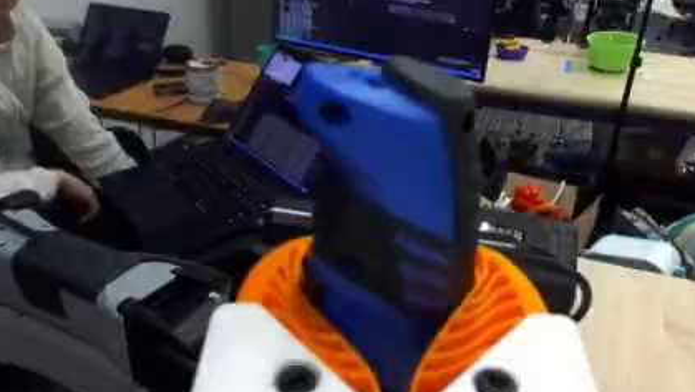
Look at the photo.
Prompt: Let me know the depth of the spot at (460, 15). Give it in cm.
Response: 142.0 centimeters

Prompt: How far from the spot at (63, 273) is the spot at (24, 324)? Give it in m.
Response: 0.084 meters

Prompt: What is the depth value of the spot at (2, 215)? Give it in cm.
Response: 49.2 centimeters

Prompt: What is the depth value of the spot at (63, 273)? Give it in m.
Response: 0.424 meters

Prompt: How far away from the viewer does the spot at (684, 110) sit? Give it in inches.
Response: 74.4 inches

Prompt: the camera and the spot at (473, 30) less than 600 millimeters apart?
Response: No

